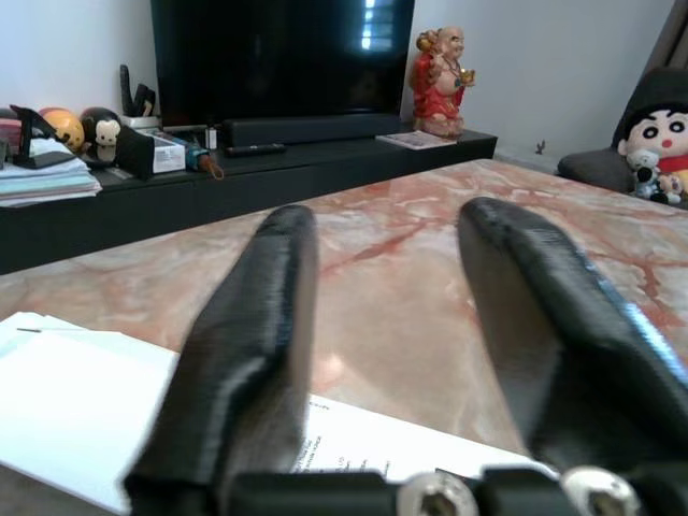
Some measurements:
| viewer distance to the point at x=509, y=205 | 9 cm |
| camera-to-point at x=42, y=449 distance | 17 cm |
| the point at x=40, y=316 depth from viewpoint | 29 cm |
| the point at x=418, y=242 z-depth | 46 cm |
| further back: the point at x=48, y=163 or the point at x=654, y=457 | The point at x=48, y=163 |
